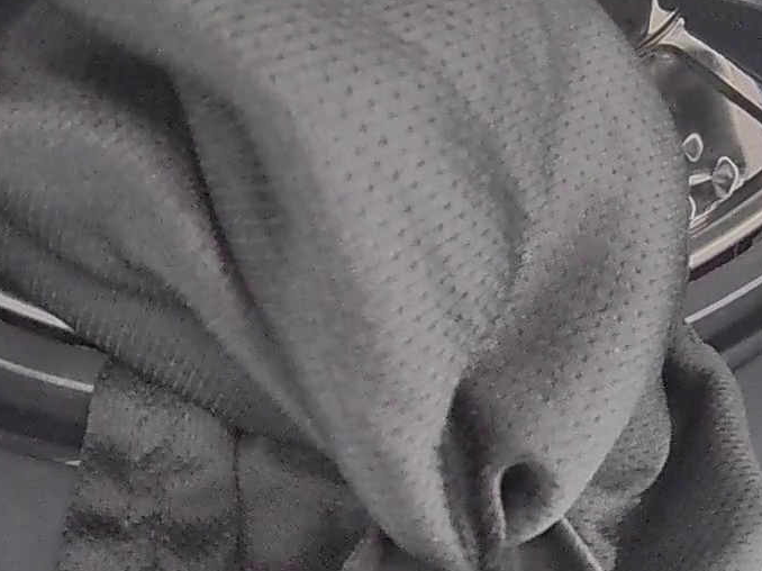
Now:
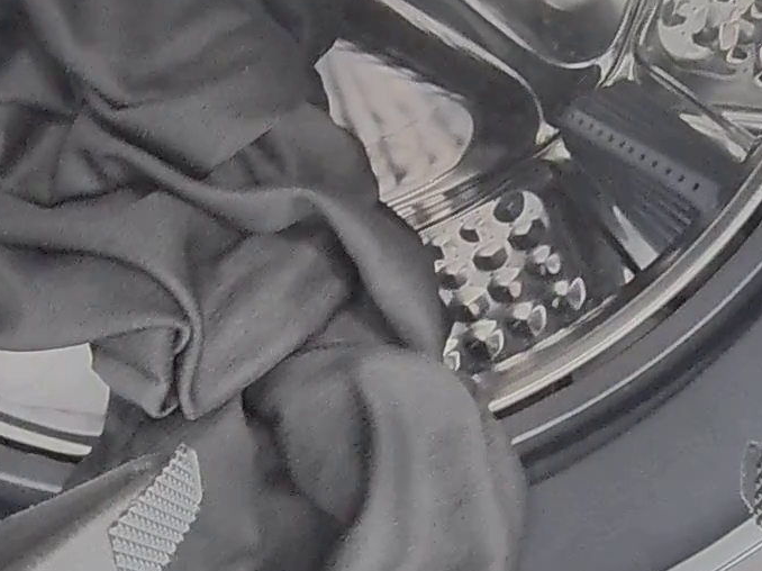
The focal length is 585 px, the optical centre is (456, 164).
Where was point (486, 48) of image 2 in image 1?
out of view
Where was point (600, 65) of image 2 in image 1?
out of view
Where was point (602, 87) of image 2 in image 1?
out of view
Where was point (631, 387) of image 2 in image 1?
out of view
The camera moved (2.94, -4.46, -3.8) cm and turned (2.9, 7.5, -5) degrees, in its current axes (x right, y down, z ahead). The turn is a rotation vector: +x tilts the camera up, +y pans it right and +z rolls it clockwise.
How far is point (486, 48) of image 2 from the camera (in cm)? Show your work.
Same point in image 1: out of view, so can't triangulate
Estimated depth: about 37.0 cm
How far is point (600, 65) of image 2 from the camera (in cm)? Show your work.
Same point in image 1: out of view, so can't triangulate
Estimated depth: about 40.5 cm
